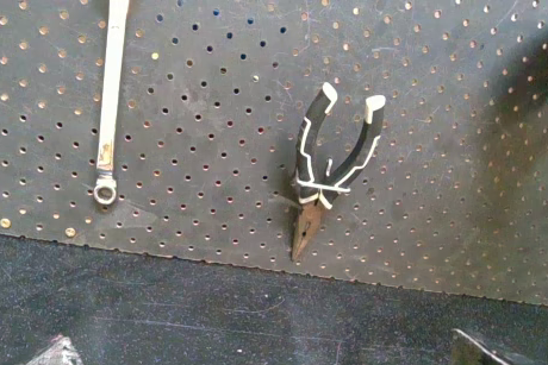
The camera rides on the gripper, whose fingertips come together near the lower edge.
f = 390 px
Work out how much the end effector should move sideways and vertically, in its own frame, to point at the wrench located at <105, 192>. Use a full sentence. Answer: To center the wrench located at <105, 192> on the tool axis, the gripper moves 14.0 centimeters to the left and 5.5 centimeters down.
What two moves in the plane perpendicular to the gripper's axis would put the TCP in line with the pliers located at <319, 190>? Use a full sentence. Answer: To center the pliers located at <319, 190> on the tool axis, the gripper moves 4.3 centimeters to the right and 5.4 centimeters down.
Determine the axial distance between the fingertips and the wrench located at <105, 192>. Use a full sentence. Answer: Along the gripper's pointing direction, the wrench located at <105, 192> lies ahead of the fingertips by 22.5 centimeters.
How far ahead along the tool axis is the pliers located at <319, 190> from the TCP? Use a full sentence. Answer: The axial distance from the jaws to the pliers located at <319, 190> is 23.6 centimeters.
